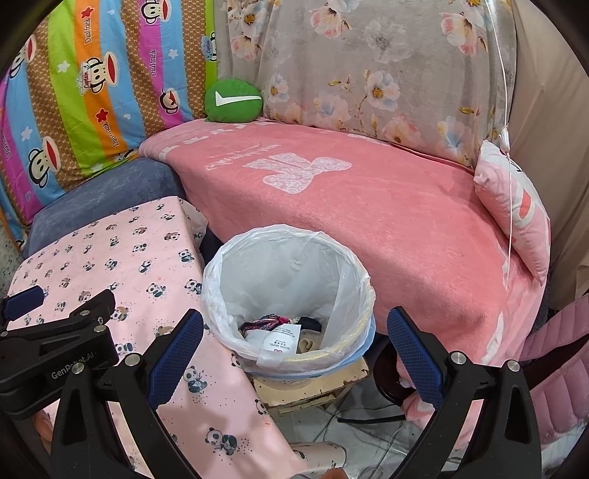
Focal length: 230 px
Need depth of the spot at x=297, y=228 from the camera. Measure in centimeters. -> About 42.4 centimeters.
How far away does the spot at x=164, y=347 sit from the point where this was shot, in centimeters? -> That's 7.5 centimeters.
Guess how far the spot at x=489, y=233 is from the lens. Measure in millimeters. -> Its depth is about 410 millimeters.
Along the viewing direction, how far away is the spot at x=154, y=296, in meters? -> The camera is 0.308 meters from the spot at x=154, y=296.
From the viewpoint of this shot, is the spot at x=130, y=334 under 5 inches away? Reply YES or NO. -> NO
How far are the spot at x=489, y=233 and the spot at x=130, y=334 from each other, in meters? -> I get 0.750 meters.
